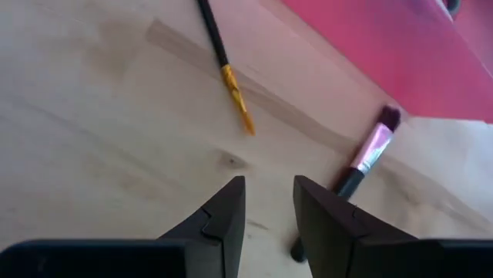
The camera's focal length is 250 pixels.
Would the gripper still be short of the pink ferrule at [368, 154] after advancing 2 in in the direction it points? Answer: yep
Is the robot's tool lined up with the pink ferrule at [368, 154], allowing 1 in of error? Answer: nope
